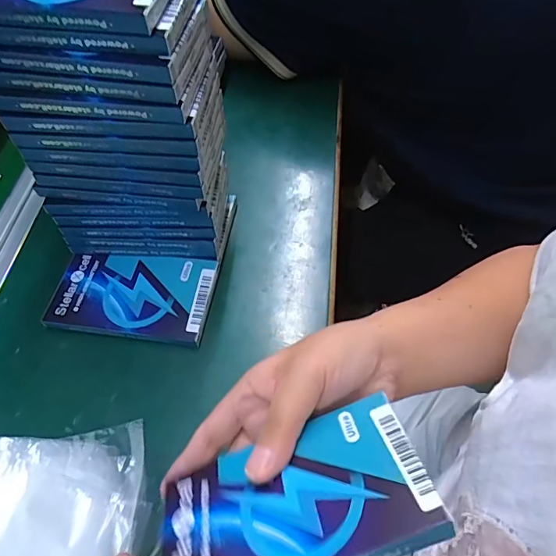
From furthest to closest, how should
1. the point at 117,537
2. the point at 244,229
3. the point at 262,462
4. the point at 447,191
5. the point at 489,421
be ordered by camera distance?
the point at 447,191 > the point at 244,229 > the point at 117,537 > the point at 489,421 > the point at 262,462

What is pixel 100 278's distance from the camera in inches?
15.05

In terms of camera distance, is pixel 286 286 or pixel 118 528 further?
pixel 286 286

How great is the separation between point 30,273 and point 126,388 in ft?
0.495

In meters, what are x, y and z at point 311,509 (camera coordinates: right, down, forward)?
(0.015, 0.107, 0.204)

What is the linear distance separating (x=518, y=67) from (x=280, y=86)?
30.0 cm

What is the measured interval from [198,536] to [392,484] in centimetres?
9.6

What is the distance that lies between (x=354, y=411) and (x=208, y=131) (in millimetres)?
215

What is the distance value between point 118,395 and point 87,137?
188 mm

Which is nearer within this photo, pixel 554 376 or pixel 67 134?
pixel 554 376

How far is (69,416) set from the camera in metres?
0.328

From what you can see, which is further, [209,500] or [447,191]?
[447,191]

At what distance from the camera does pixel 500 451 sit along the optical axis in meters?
0.225

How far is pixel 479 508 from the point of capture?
22.4 centimetres

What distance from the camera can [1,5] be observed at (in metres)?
0.249

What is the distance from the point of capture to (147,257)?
394 millimetres

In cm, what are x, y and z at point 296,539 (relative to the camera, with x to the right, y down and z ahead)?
(0.8, 11.5, 19.6)

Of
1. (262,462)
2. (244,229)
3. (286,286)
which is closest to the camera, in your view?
(262,462)

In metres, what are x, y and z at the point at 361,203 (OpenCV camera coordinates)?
(0.268, -0.241, 1.446)

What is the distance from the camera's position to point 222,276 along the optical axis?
1.271 ft

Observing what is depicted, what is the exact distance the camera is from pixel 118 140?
0.976ft

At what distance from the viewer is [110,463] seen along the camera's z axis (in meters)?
0.299

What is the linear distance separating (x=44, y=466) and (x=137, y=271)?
163mm
